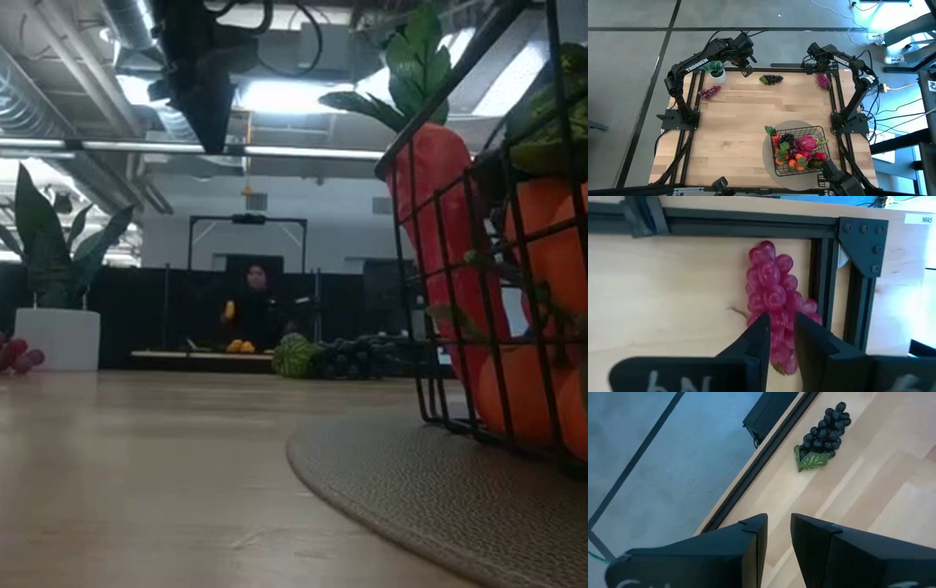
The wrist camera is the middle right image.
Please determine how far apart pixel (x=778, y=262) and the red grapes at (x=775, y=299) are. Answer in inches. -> 1.3 in or so.
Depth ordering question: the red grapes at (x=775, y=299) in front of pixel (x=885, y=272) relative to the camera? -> Yes
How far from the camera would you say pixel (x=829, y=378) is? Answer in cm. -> About 6.0 cm.
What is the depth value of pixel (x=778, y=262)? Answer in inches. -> That's 6.0 in.
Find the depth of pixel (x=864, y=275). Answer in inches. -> Around 7.3 in.
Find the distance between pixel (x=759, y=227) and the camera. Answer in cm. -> 15.4 cm or so.
